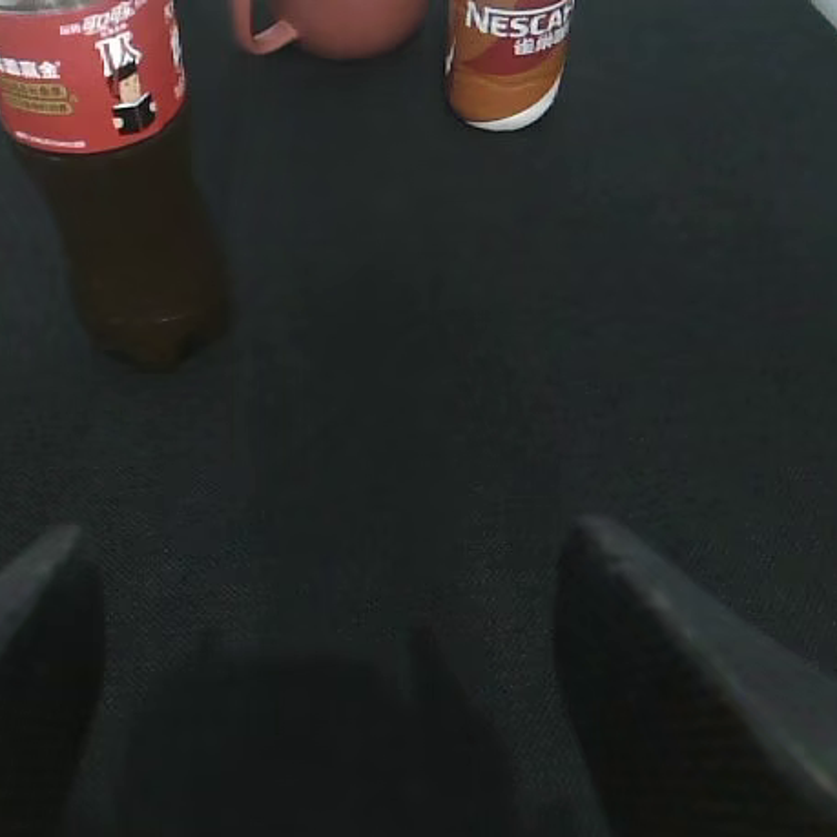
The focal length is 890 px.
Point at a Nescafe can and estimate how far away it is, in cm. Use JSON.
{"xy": [507, 59], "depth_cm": 31.3}
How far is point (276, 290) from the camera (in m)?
0.297
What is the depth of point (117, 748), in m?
0.214
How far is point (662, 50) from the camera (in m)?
0.362
